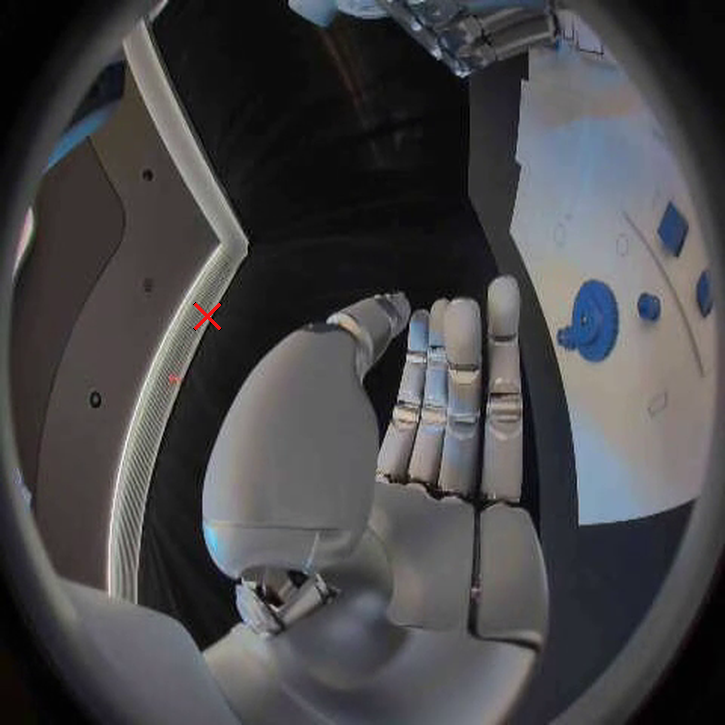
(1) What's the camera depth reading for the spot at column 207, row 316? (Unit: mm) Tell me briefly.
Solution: 1114 mm from the camera.
